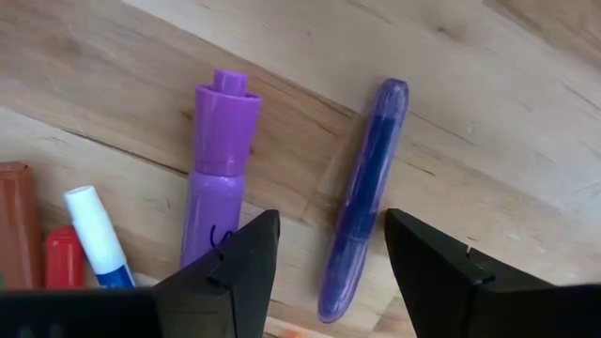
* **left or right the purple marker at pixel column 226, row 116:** left
